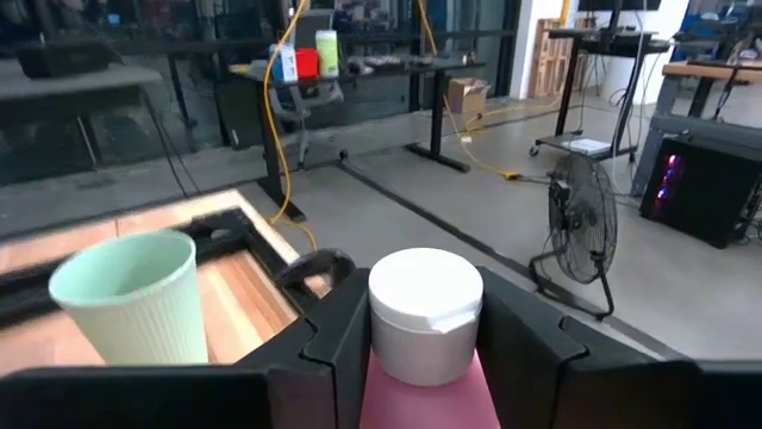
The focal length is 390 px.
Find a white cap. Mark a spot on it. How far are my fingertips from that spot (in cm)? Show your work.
Where the fingertips would meet: at (425, 280), depth: about 10.9 cm
White cap: at (424, 281), depth: about 9.1 cm
Forward = object depth - fingertip depth = 9.1 - 10.9 = -1.8 cm
Right of the fingertips: about -0.2 cm
Down from the fingertips: about -0.3 cm
Straight-line distance = sqrt(forward^2 + right^2 + down^2) = sqrt((-1.8)^2 + (-0.2)^2 + (-0.3)^2) = 1.8 cm
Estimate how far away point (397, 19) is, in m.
3.771
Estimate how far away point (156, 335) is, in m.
0.243
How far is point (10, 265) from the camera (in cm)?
41.9
